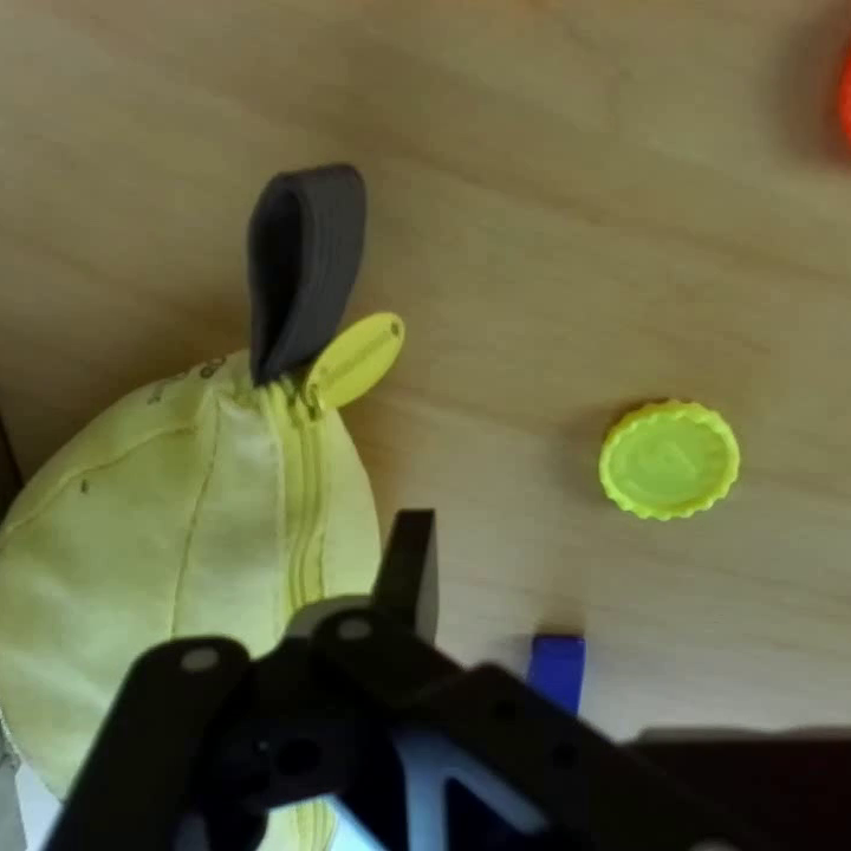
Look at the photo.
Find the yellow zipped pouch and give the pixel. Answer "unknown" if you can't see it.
[187, 519]
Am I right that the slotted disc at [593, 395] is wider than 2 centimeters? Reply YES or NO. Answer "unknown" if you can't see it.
unknown
